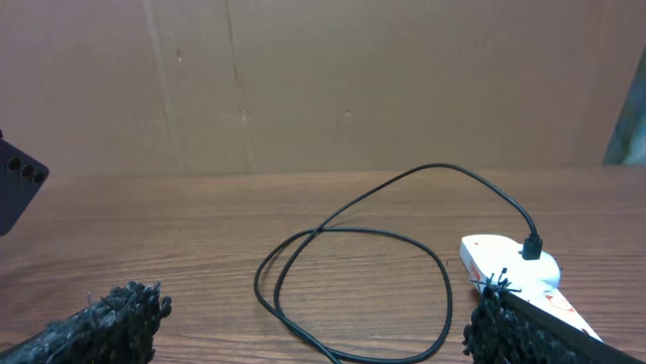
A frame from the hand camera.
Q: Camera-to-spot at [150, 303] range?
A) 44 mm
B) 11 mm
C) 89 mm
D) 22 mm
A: C
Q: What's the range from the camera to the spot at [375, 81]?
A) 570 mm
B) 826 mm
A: A
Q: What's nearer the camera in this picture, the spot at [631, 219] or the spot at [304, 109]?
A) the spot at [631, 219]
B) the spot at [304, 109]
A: A
